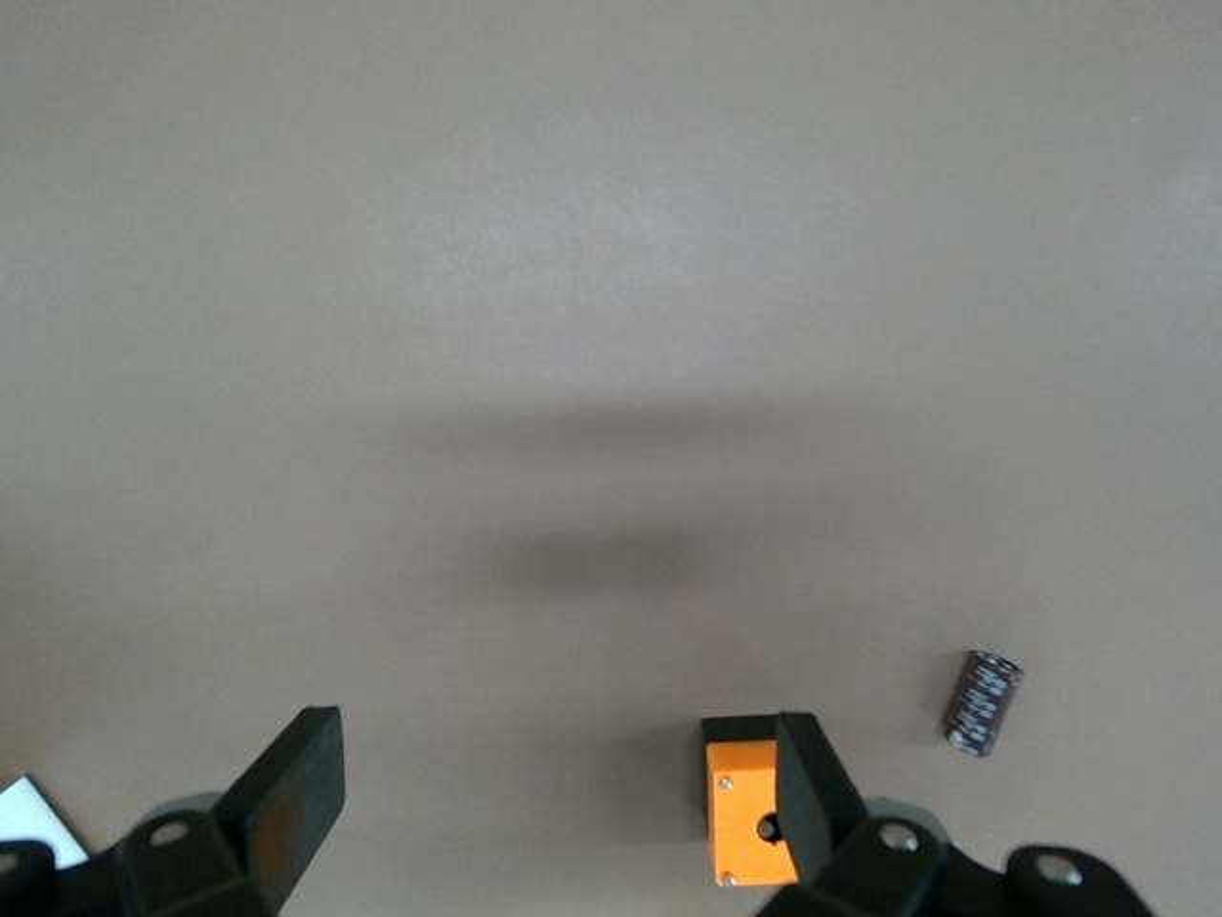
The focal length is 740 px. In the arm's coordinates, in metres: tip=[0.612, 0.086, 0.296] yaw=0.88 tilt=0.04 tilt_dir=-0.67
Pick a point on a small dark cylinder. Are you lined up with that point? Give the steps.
Small dark cylinder: at (990, 679)
Spot straight below the gripper: (593, 481)
Gap right in the picture ≈ 0.252 m
Gap up in the picture ≈ -0.129 m
Picture right, in the arm's axes = (cos(yaw), sin(yaw)) = (cos(0.88), sin(0.88)) = (0.637, 0.771)
Picture up, in the arm's axes = (-sin(yaw), cos(yaw)) = (-0.771, 0.637)
Move = gap right * picture right + gap up * picture up = 0.252 * (0.637, 0.771) + (-0.129) * (-0.771, 0.637) = (0.260, 0.112) m
Goal = tip + move = (0.612, 0.086) + (0.260, 0.112) = (0.872, 0.198) m
Distance to move = sqrt(0.260^2 + 0.112^2) = 0.283 m
Lined up (within 0.02 m)? 0.283 >= 0.02, so no
